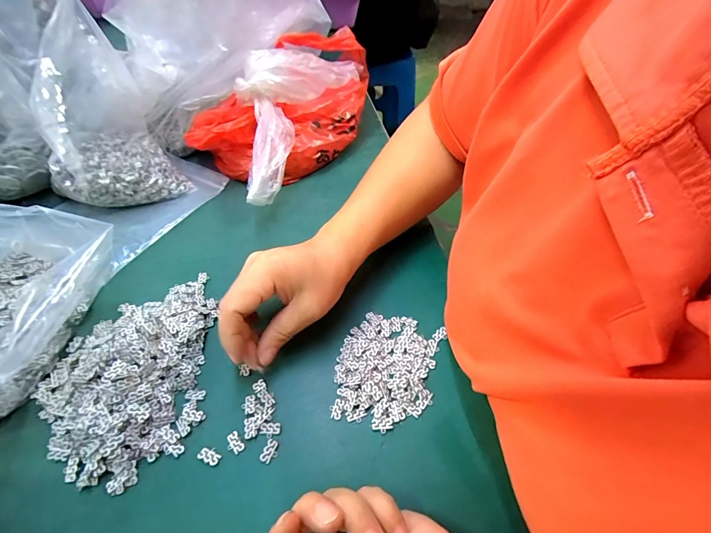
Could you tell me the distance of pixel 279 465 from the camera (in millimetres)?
249

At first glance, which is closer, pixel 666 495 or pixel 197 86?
pixel 666 495

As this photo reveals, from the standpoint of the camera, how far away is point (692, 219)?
0.374 ft

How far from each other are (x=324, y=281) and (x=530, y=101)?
0.582 ft

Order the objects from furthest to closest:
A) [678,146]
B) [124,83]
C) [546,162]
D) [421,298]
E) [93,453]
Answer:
[124,83] > [421,298] > [93,453] > [546,162] > [678,146]

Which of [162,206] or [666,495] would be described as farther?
[162,206]

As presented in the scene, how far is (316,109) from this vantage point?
44.4 centimetres

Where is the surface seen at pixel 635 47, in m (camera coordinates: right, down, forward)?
(0.101, -0.079, 0.129)

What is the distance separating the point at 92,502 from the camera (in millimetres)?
236

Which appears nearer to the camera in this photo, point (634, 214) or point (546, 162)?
point (634, 214)

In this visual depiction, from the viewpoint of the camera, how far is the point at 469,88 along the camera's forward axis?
0.27 m

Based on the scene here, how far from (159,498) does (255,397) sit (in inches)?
3.33

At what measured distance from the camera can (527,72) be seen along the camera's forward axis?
18.5 cm

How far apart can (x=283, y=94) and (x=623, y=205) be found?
0.38 metres

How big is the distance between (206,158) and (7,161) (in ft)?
0.68

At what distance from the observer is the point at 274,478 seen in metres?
0.24

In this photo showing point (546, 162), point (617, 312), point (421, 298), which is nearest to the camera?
point (617, 312)

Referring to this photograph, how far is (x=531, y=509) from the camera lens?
0.578 ft

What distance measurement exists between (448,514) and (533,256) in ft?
0.57

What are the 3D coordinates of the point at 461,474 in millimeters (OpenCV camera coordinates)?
(73, 143, 245)

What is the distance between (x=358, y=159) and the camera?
1.538 ft

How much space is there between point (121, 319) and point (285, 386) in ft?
0.54

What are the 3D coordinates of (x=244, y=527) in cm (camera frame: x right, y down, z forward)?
(-7.1, 16.7, 22.7)
